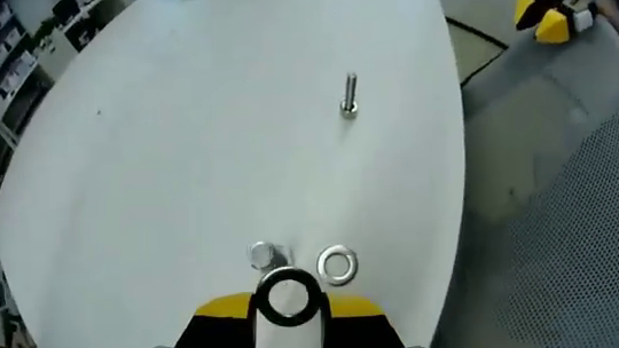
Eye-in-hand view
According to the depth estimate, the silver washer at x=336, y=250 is 21.5 centimeters from the camera.
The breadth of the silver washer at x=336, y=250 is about 3.7 centimeters.
